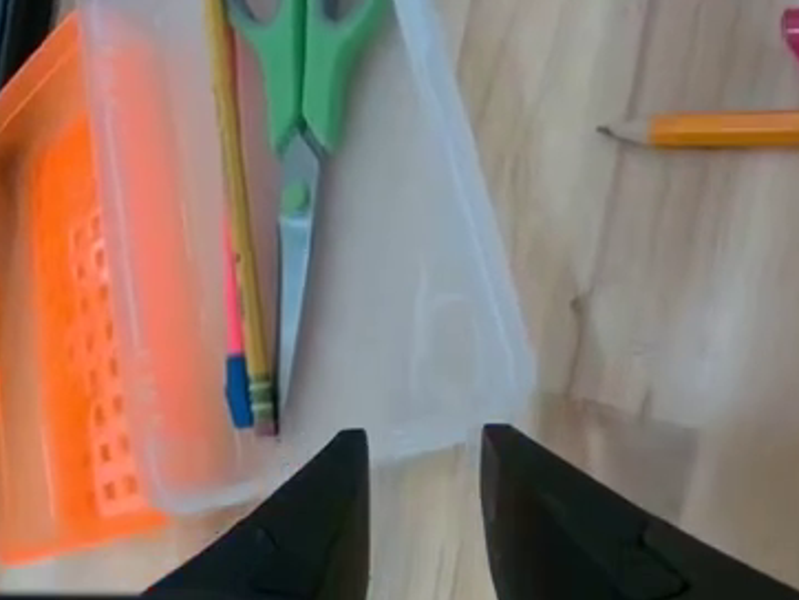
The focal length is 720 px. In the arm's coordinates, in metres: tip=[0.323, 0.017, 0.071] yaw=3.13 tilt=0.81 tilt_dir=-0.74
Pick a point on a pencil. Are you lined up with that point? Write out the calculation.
Pencil: at (232, 177)
Going straight down, the gripper lands at: (617, 457)
Gap right in the picture ≈ -0.123 m
Gap up in the picture ≈ 0.097 m
Picture right, in the arm's axes = (cos(yaw), sin(yaw)) = (cos(3.13), sin(3.13)) = (-1.000, 0.012)
Picture up, in the arm's axes = (-sin(yaw), cos(yaw)) = (-0.012, -1.000)
Move = gap right × picture right + gap up × picture up = -0.123 × (-1.000, 0.012) + 0.097 × (-0.012, -1.000) = (0.122, -0.098) m
Goal = tip + move = (0.323, 0.017) + (0.122, -0.098) = (0.445, -0.081) m
Length of the move = √(0.122² + (-0.098)²) = 0.156 m
Lined up (within 0.02 m)? 0.156 ≥ 0.02, so no
